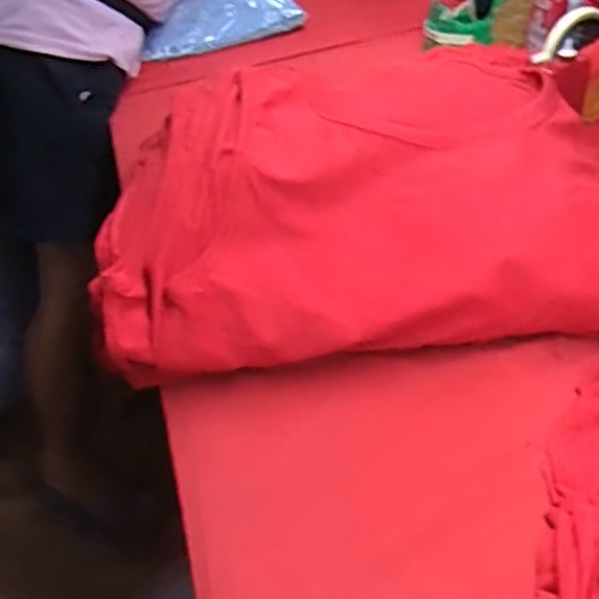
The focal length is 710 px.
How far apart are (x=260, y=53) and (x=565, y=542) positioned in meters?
0.85

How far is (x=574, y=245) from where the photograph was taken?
60.7cm

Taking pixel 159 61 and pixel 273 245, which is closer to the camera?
pixel 273 245

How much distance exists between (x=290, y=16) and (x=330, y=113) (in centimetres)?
53.7

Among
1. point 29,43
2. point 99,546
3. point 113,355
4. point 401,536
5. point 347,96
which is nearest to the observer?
point 401,536

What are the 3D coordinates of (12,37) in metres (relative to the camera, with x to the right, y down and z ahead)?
(-0.378, -0.344, 0.959)

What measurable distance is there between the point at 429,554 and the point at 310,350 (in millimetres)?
191

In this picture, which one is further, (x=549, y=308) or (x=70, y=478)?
(x=70, y=478)

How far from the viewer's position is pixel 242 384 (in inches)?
23.65

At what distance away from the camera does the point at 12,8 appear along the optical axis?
3.059ft

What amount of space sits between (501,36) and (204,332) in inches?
27.62

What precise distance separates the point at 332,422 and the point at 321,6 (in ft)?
2.84

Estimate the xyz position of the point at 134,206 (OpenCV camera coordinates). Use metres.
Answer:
(-0.151, -0.084, 0.657)

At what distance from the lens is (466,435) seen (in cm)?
56.6

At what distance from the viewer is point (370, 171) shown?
646 mm

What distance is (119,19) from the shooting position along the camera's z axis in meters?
1.05

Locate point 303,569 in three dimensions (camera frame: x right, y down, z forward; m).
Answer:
(0.003, 0.195, 0.503)

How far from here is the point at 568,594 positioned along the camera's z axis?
437 millimetres

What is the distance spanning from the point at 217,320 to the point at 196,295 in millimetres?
28

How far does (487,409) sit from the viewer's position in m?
0.58

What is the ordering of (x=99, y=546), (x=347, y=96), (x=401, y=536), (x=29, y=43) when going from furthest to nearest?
(x=99, y=546)
(x=29, y=43)
(x=347, y=96)
(x=401, y=536)

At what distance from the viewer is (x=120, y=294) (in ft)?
1.89

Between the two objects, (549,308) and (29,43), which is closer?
(549,308)
